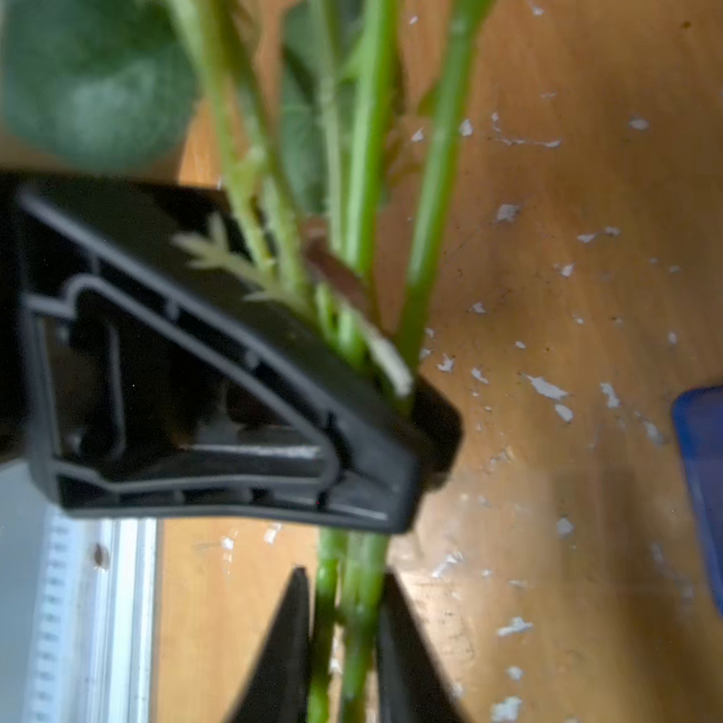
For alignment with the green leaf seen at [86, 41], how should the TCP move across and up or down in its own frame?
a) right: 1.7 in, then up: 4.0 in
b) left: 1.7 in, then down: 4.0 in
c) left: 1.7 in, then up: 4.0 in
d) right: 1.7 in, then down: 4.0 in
c
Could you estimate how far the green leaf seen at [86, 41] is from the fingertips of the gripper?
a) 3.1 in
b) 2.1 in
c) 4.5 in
c
